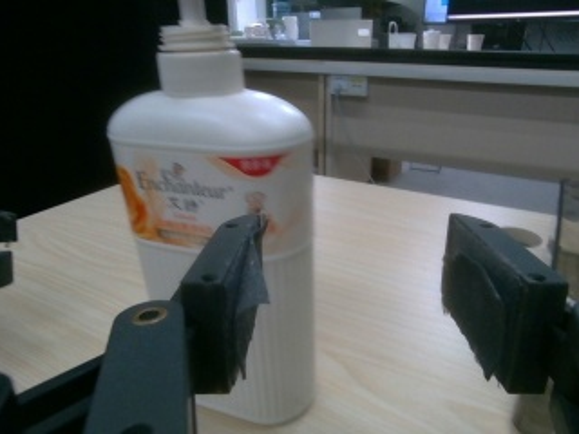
- What is the distance between the camera and the point at <208, 207>? (in centimeters) Return JSON.
- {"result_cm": 17.9}
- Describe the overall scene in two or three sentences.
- A black two-fingered gripper reaches over a light wood-look table, with a white pump bottle bearing an orange and red label standing beside and behind its left finger. In the background there is a long counter with cups, a box and other items on it, and part of a screen is visible at the top right.
- I'd like the distance from the camera to the spot at <9, 230>. (in centimeters) Return JSON.
- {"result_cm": 30.9}
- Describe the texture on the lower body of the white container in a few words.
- Fine vertical ribs
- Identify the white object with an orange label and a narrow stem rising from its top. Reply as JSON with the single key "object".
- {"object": "pump bottle"}
